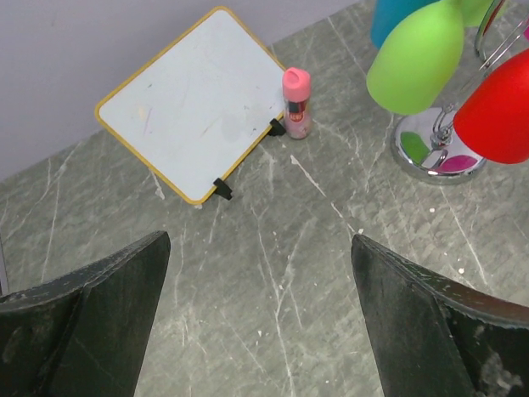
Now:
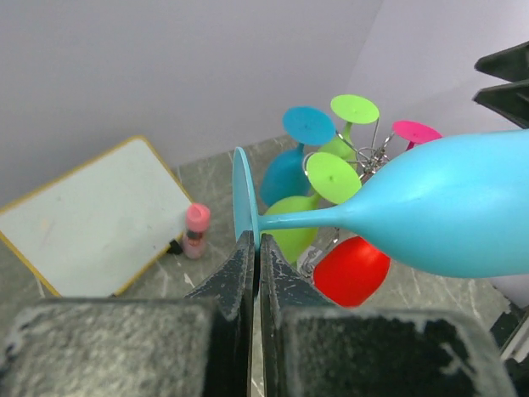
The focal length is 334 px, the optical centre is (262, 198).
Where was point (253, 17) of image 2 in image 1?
out of view
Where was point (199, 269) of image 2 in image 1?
[306, 150]
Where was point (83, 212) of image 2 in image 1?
[176, 97]
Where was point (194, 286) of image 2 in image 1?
[302, 167]
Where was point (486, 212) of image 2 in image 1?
out of view
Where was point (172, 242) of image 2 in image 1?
[273, 122]
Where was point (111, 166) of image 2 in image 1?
[196, 44]
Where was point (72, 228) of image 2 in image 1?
[169, 114]
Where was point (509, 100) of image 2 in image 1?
out of view
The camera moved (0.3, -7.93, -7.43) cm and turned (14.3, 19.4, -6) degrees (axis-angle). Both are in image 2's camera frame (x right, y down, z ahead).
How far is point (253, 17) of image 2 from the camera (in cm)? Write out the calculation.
In image 1: out of view, so can't triangulate
Depth by eye ≈ 65.4 cm
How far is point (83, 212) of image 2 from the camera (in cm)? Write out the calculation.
In image 1: (176, 97)
Lens distortion: small
With the camera's turn undone = (176, 97) rotated by (-14.3, -19.4, 6) degrees = (55, 160)
Disparity in y = 160 − 212 = -52 px
Pixels from centre = 160 − 198 = -38 px
Depth = (focal length × move down − pixels from centre × move ahead) ÷ disparity = (334 × (-7.93) − (-38) × (-7.43)) ÷ (-52) = (-2648.62 − 282.34) ÷ (-52) = -2930.96 ÷ (-52) = 56.4 cm
